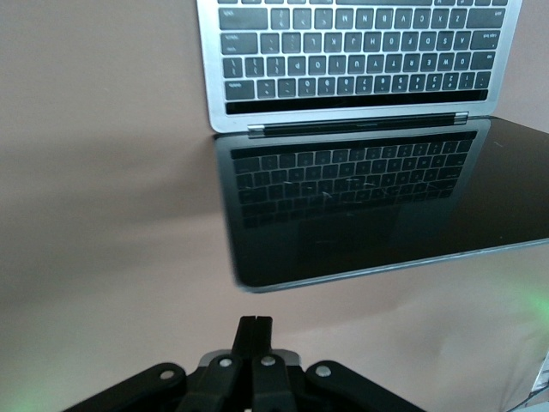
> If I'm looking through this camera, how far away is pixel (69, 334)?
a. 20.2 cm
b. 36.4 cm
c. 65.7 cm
b
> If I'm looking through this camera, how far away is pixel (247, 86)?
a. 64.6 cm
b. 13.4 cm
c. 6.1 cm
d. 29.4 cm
d
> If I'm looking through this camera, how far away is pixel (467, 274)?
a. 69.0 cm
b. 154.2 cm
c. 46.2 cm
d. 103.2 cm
c
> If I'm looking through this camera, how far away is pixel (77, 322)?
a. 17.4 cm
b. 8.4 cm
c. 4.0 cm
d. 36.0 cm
d
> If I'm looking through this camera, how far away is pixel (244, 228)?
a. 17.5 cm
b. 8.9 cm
a
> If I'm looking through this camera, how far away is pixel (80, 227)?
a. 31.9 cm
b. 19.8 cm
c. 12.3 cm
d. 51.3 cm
a
